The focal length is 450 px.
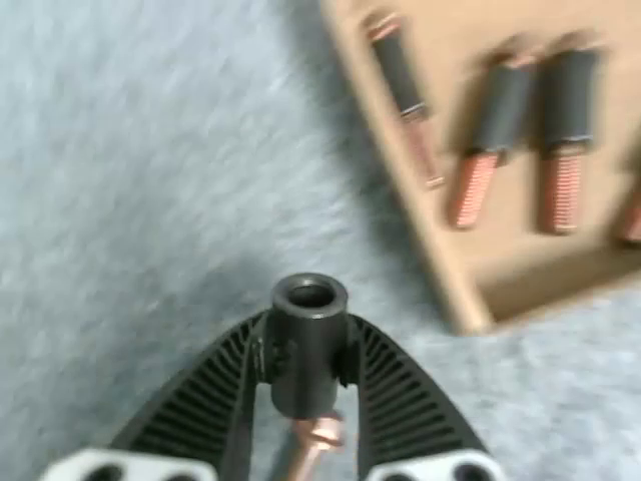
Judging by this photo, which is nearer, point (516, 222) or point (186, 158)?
point (516, 222)

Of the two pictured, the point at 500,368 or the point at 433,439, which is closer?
the point at 433,439

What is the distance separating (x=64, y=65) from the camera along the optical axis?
8.60 inches

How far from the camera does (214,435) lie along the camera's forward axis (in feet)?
0.27

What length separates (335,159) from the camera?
183 millimetres

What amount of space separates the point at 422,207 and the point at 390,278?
0.03m

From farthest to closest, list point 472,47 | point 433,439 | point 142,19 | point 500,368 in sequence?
point 142,19, point 472,47, point 500,368, point 433,439

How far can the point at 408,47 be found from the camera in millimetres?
185

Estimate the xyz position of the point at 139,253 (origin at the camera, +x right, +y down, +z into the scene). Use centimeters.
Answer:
(-8.1, 0.5, 19.0)

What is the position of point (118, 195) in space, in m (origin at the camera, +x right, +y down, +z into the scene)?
(-0.093, -0.020, 0.198)

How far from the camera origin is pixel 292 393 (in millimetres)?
118

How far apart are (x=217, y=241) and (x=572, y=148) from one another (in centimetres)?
13.9

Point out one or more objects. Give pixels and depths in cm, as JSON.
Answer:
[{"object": "dark sleeve", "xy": [307, 346], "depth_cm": 11.0}]

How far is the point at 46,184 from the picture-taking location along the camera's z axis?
20.6 cm

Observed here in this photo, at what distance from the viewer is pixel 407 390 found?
0.10 m

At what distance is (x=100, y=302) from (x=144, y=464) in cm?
13.5

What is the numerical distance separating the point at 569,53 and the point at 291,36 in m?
0.11

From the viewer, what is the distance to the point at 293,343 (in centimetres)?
11.0
